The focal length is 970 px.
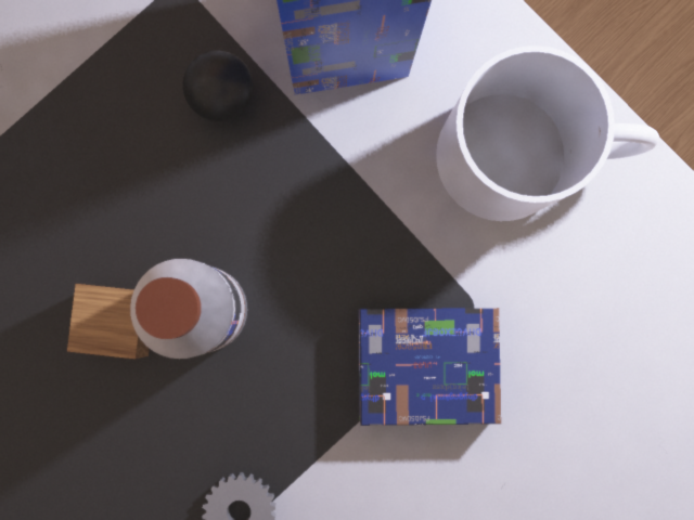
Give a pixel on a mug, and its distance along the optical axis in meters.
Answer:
[530,134], 0.611 meters

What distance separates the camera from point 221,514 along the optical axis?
58.8 cm

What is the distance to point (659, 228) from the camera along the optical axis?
2.010 feet

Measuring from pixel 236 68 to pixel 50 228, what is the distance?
15.6cm

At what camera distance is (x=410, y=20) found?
492 millimetres

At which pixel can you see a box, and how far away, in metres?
[429,366], 0.577 metres

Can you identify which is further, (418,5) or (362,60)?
(362,60)

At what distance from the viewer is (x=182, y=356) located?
1.660ft

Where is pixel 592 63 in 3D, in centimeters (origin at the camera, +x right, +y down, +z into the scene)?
(37.0, -29.7, 146.2)

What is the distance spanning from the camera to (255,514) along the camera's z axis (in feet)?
1.93

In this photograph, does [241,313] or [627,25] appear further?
[627,25]

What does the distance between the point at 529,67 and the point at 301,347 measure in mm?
217

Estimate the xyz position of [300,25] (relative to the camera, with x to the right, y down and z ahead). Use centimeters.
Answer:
(-2.2, -11.4, 47.1)

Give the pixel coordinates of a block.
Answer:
(104, 323)

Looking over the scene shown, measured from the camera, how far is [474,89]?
21.88 inches

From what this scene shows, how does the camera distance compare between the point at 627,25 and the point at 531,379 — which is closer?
the point at 531,379

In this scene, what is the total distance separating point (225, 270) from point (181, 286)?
5.53 inches

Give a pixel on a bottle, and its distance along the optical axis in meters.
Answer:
(188, 309), 0.467 meters

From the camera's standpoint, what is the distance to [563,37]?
4.802 feet

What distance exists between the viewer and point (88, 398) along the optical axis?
23.72 inches

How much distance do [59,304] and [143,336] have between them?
129mm
